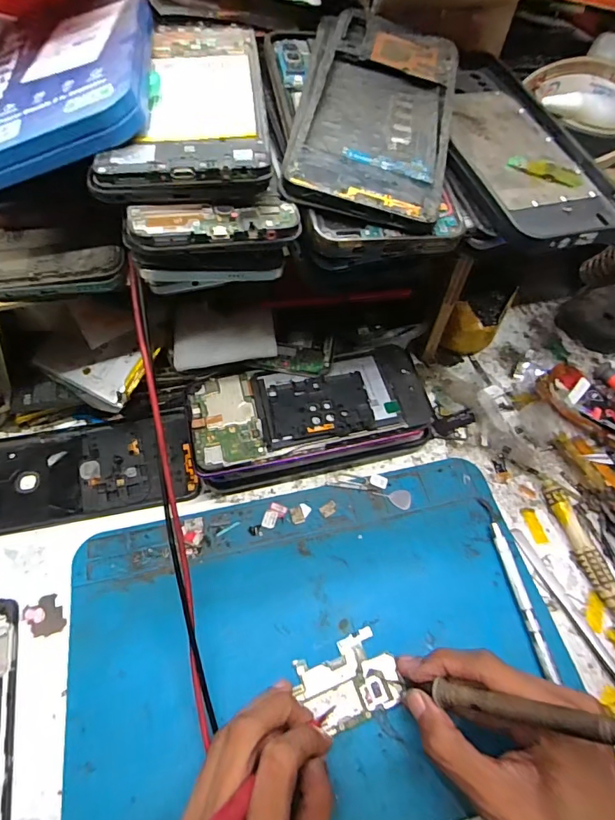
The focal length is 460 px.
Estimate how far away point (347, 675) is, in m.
0.272
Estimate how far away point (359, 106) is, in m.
0.227
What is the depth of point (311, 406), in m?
0.314
